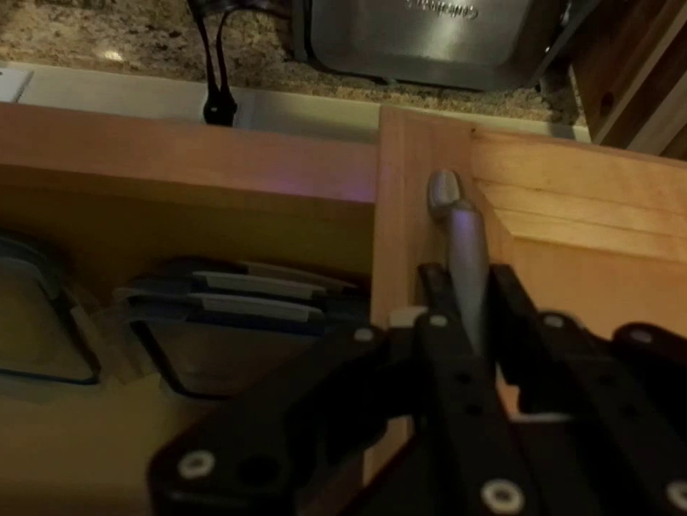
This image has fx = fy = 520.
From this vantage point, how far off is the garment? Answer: The camera can't see the garment from here.
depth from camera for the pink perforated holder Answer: This photo doesn't show any pink perforated holder.
